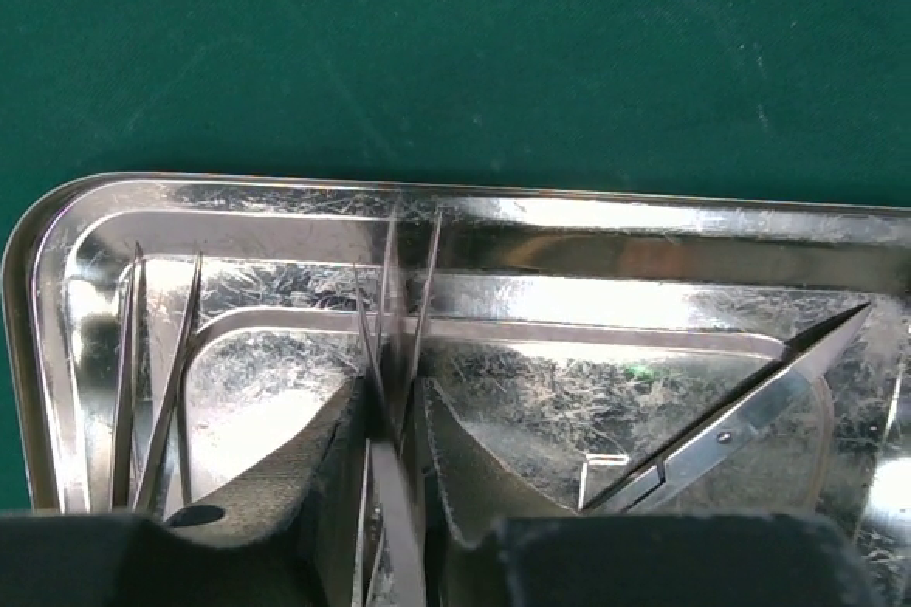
Centering the tool tip on the small shiny rectangular steel tray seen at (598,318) calls for a sideways translation of 51 mm to the right.
The gripper's remaining advance to be level with the small shiny rectangular steel tray is 12 mm.
